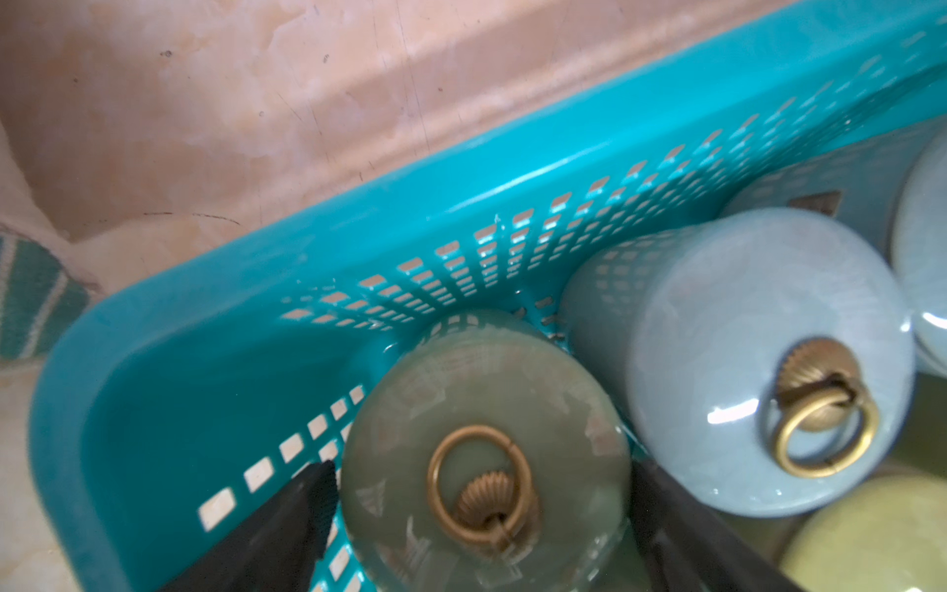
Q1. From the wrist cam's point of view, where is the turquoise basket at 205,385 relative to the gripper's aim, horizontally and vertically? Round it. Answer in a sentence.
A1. Move 3 inches left and 1 inch up to align with the turquoise basket.

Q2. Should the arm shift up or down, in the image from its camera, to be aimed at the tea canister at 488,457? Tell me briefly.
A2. In the picture, up.

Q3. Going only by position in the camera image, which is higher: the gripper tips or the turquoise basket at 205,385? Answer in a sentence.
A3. The turquoise basket at 205,385 is higher in the camera image.

